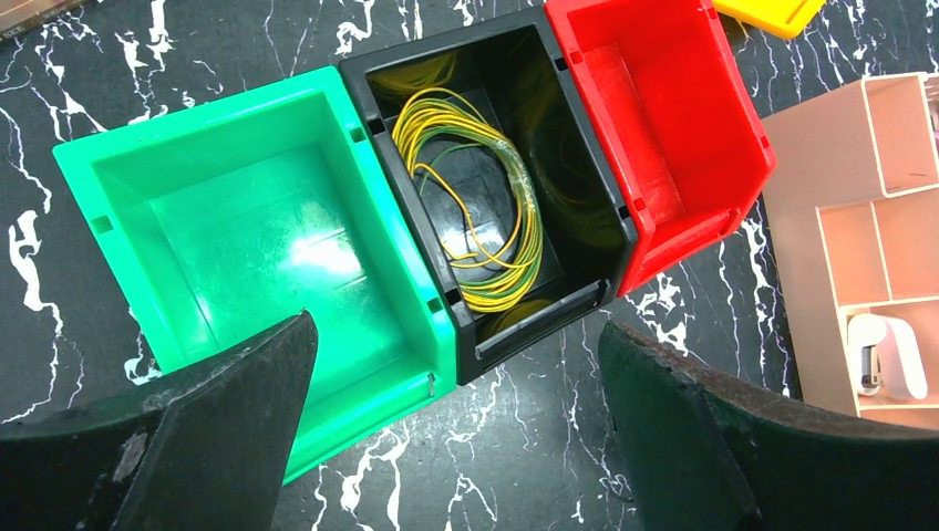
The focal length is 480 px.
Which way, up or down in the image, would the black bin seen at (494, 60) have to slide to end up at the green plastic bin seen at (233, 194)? Down.
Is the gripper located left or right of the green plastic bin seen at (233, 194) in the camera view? Right.
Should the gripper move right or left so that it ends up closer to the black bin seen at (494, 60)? Right.
